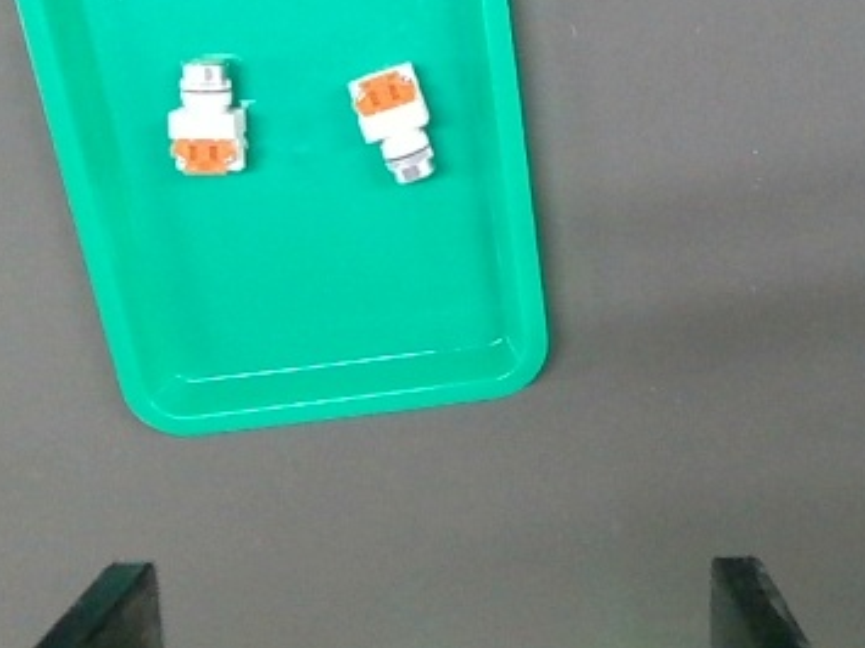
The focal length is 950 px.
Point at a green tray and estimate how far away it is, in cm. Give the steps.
Location: (293, 291)
Edges: (59, 161), (518, 100)
Size in the image = sqrt((518 - 59)**2 + (161 - 100)**2) = 463 px
Physical size ~ 26.3 cm
Distance from the camera = focal length * physical size / size in the image = 950 * 26.3 / 463 = 54.0 cm
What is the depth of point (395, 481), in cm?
63.4
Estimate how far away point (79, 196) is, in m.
0.541
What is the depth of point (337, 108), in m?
0.559
